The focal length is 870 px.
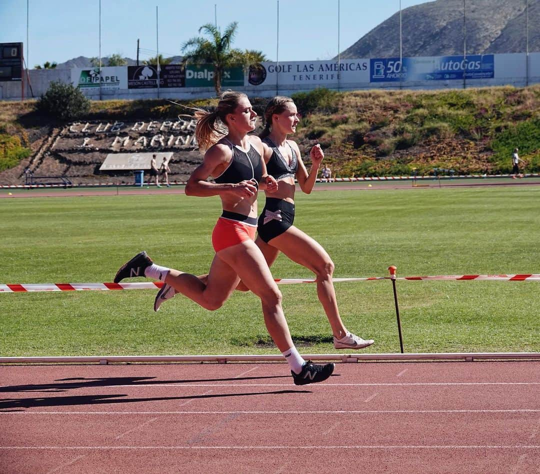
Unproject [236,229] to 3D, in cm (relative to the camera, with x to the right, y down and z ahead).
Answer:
(-26, -6, 670)

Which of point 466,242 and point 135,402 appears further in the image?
point 466,242

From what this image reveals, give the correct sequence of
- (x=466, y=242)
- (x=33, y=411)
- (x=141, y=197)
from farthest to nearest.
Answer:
(x=141, y=197), (x=466, y=242), (x=33, y=411)

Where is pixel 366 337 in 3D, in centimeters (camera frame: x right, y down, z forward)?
(104, 107, 932)

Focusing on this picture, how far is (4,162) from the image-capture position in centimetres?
7325

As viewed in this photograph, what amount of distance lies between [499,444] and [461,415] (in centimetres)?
69

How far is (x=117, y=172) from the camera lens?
229 feet

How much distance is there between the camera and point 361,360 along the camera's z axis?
26.0 feet

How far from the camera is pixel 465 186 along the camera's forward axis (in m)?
47.0

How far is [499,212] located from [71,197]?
87.0ft

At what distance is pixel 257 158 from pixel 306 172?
50.6 inches

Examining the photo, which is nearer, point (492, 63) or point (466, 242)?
point (466, 242)

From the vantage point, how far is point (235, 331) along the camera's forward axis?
32.2ft

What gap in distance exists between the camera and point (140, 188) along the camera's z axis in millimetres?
57250

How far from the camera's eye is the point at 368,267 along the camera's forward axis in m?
15.0

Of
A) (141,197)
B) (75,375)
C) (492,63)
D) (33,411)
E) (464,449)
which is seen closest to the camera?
(464,449)

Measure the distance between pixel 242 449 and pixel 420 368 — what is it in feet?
8.65

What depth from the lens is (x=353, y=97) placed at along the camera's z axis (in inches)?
3051

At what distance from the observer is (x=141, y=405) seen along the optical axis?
6484 millimetres

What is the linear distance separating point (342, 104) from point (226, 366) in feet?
232

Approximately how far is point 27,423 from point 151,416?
860 millimetres

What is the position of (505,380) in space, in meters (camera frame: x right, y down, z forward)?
(1.87, 1.14, 6.93)
